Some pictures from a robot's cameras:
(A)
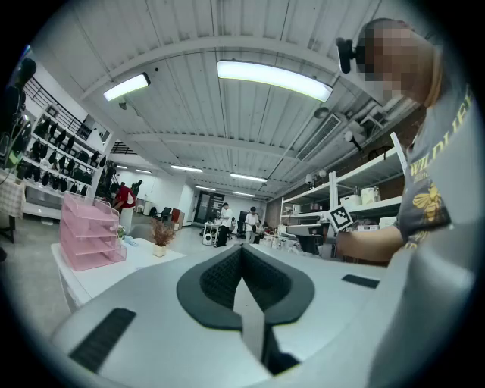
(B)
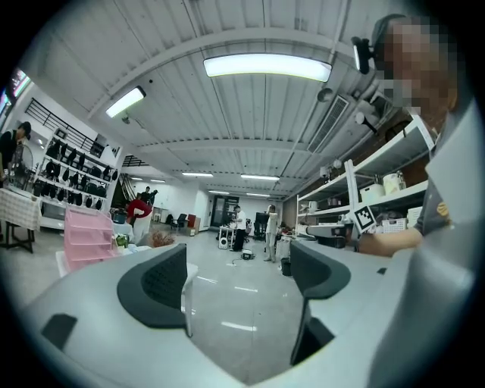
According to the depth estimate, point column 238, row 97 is 142 cm from the camera.
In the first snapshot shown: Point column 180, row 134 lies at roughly 246 cm from the camera.
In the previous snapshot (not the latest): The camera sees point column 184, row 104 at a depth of 163 cm.
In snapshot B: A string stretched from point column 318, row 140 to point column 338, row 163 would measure 56 cm.
